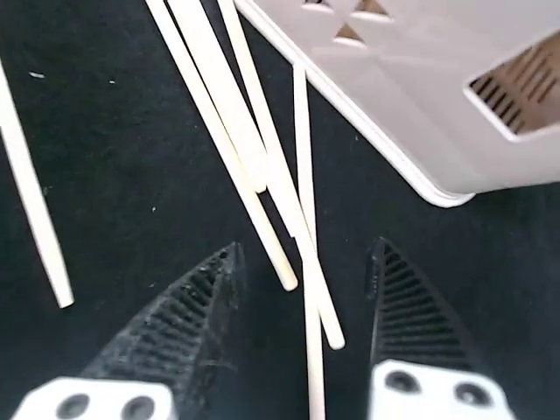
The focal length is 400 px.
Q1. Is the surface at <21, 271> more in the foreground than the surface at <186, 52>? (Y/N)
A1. Y

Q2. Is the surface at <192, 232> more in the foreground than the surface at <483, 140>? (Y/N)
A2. N

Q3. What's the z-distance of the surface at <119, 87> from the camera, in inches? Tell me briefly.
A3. Approximately 5.7 in.

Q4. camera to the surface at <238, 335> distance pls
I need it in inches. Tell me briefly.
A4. It's roughly 5.8 in from the lens.

